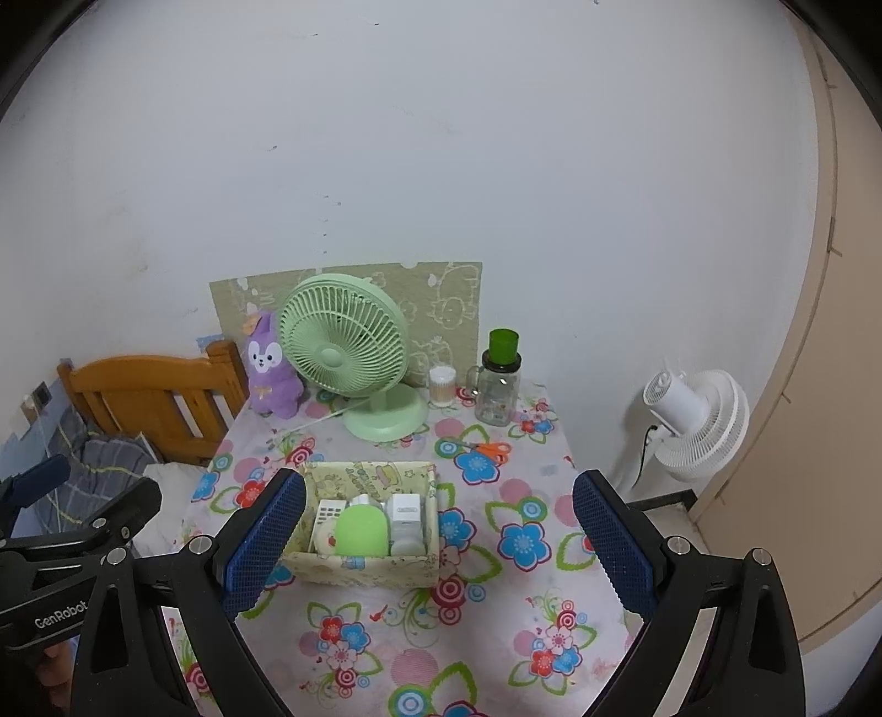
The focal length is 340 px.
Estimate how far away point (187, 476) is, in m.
0.594
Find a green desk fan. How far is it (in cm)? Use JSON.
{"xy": [341, 327], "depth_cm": 44.6}
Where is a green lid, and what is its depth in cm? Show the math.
Location: (503, 340)
Endpoints: (502, 365), (504, 328)
Apparent size = √((504 - 502)² + (365 - 328)²) = 37 px
Physical size ≈ 6.5 cm
Depth = focal length · physical size / apparent size = 340 · 6.5 / 37 = 59.7 cm
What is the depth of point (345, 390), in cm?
53.3
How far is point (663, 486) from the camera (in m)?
1.136
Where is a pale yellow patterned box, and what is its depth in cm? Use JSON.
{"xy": [338, 481], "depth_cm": 47.2}
